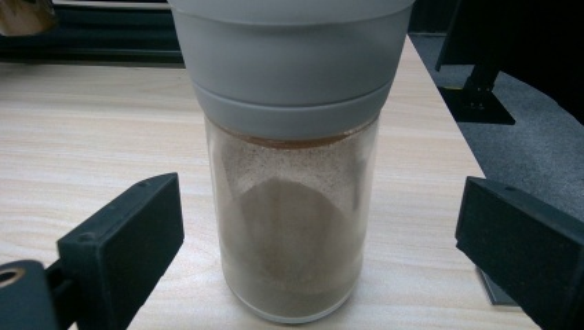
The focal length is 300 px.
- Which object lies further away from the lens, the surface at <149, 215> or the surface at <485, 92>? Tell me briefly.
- the surface at <485, 92>
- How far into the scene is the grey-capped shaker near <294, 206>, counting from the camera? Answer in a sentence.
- I'd say 7.8 centimetres.
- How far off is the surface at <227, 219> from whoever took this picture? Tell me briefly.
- About 9.0 centimetres.
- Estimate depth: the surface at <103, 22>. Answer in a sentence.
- I'd estimate 33.2 centimetres.
